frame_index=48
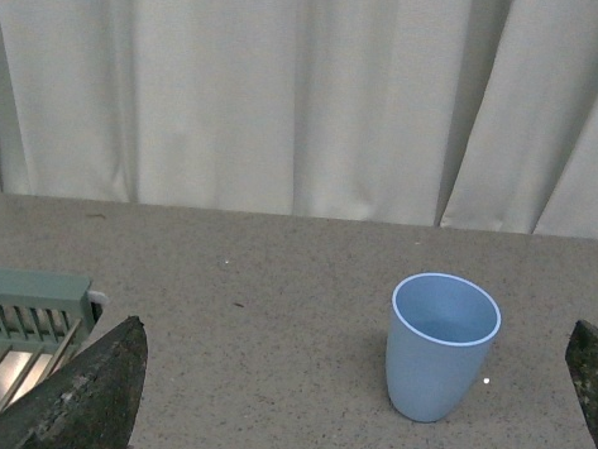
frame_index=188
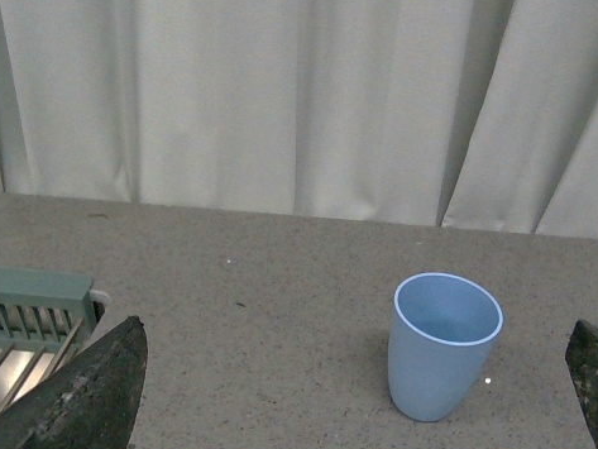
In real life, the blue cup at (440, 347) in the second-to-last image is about 4.7 inches long.
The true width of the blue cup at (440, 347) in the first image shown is 2.8 inches.
